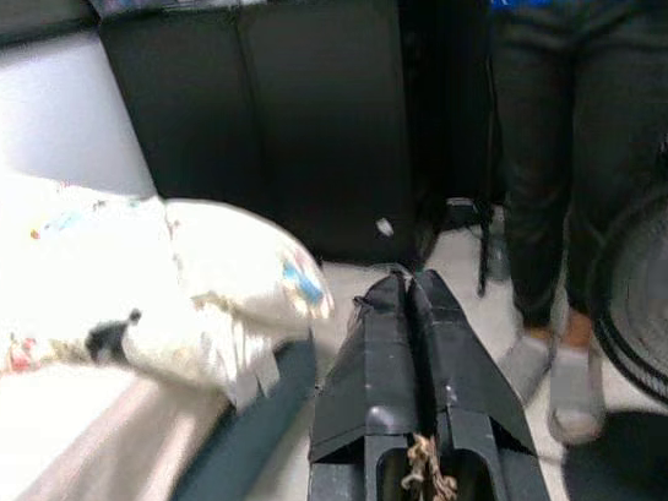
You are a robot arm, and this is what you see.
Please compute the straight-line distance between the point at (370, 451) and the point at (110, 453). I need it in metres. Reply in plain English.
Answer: The distance from the point at (370, 451) to the point at (110, 453) is 0.723 metres.
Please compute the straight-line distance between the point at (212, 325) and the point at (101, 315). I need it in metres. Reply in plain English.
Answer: The distance from the point at (212, 325) to the point at (101, 315) is 0.151 metres.
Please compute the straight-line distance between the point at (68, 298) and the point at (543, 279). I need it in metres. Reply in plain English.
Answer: The distance from the point at (68, 298) to the point at (543, 279) is 0.935 metres.
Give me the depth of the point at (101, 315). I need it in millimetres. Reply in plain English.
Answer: In this image, the depth of the point at (101, 315) is roughly 690 millimetres.
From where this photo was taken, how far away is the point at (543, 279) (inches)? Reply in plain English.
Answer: Seen from the camera, the point at (543, 279) lies at a depth of 43.6 inches.
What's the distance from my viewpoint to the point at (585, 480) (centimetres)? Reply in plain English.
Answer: The point at (585, 480) appears at a camera distance of 93.0 centimetres.
